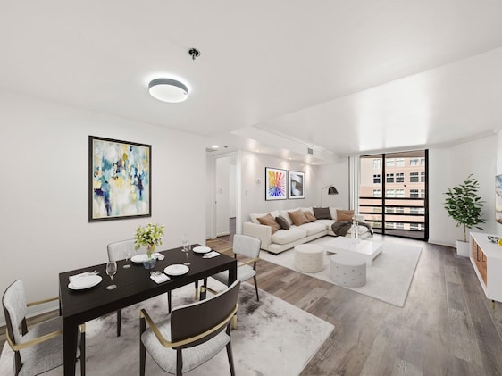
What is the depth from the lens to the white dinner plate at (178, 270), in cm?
183.7
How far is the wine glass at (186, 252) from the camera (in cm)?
234.0
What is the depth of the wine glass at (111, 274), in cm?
164.1
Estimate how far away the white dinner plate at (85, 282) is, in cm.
160.3
